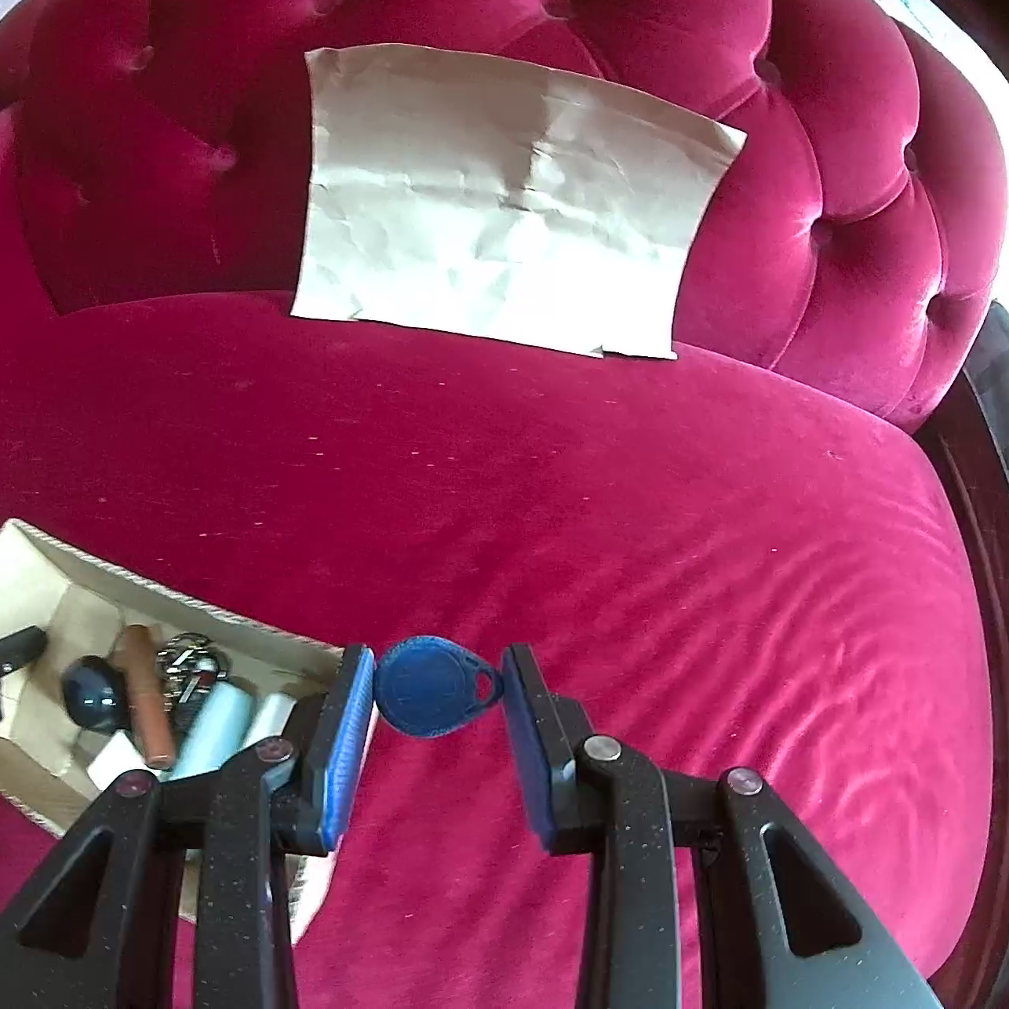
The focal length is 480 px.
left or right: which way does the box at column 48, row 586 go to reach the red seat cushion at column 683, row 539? Right
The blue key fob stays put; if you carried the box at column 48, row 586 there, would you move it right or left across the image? Right
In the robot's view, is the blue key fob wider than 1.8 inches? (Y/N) N
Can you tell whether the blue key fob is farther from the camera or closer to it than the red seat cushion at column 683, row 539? Closer
